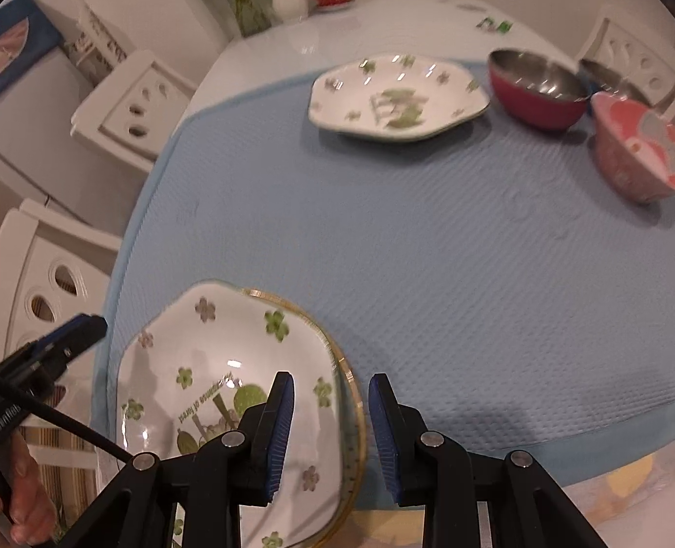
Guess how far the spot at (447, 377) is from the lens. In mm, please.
Roughly 176 millimeters.
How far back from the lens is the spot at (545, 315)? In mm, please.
It's 176 millimeters away.
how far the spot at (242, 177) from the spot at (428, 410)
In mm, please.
About 282 millimeters, straight-line.
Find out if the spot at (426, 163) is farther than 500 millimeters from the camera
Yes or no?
No
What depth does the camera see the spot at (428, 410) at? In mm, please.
The camera is 169 millimeters from the spot at (428, 410).
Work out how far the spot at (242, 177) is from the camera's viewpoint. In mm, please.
It's roughly 303 millimeters from the lens.
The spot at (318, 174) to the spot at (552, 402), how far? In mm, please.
The distance is about 272 millimeters.
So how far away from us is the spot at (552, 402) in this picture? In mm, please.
The spot at (552, 402) sits about 149 millimeters away.
